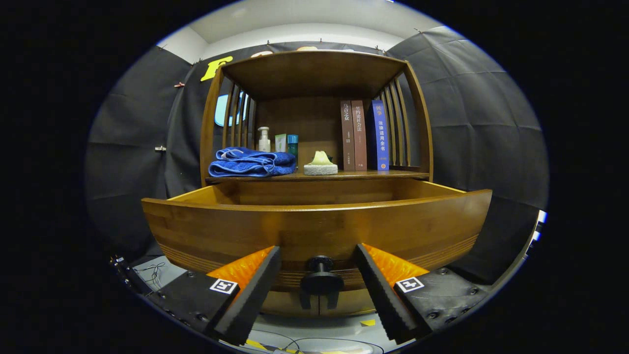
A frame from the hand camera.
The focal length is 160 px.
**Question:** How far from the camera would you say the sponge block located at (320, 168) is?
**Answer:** Roughly 0.328 metres.

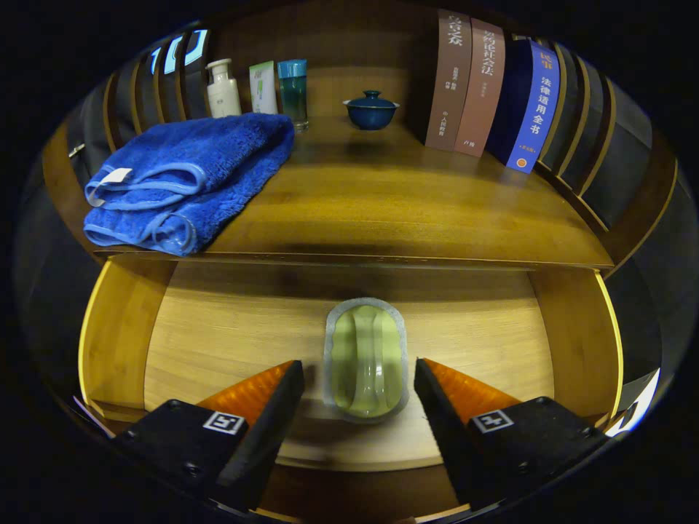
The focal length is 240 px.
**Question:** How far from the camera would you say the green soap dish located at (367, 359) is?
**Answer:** Roughly 0.172 metres.

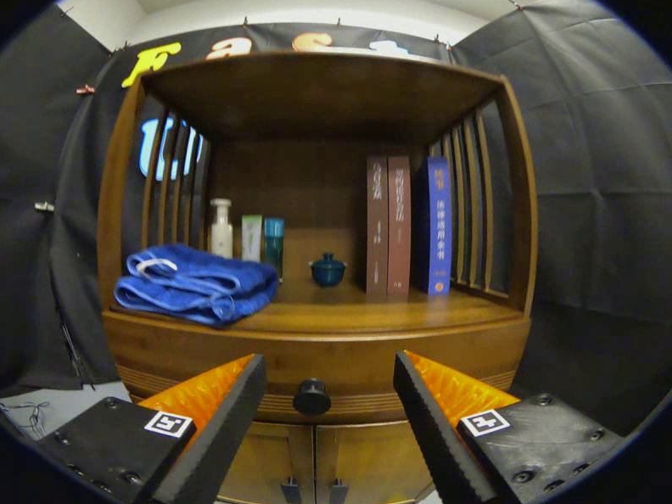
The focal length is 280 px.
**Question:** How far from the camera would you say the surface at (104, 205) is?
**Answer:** Roughly 0.251 metres.

